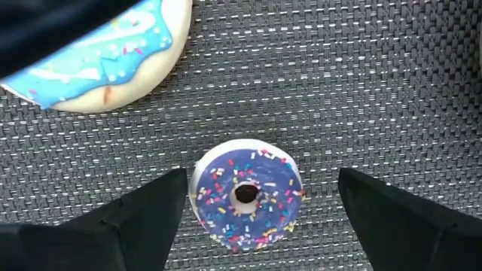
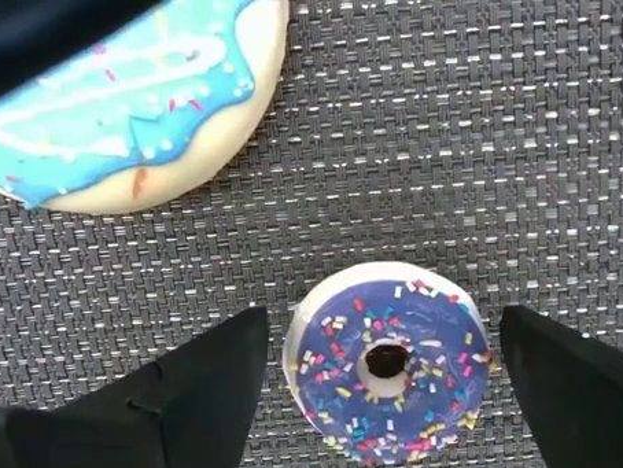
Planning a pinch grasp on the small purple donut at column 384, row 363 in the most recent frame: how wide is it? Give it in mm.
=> ~45 millimetres
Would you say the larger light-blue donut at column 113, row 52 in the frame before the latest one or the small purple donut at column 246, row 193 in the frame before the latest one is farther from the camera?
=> the small purple donut
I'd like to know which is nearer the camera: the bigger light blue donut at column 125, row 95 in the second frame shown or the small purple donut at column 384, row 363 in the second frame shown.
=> the bigger light blue donut
